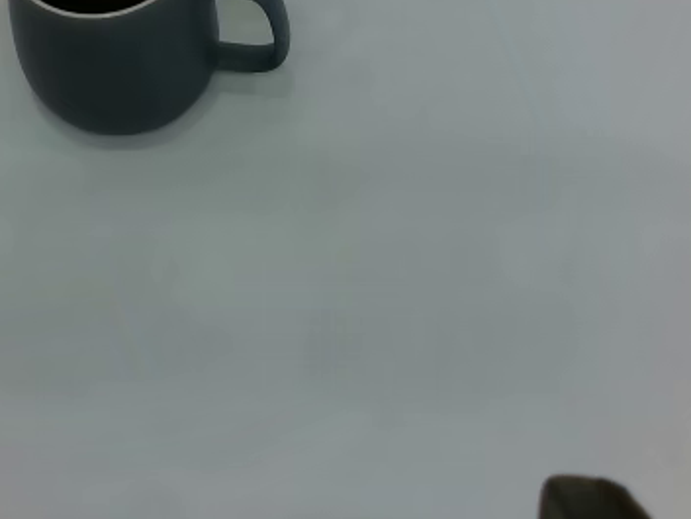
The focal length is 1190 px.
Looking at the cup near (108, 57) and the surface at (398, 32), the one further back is the surface at (398, 32).
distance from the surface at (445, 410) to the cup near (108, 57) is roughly 212 millimeters
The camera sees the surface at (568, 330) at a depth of 550 millimeters.
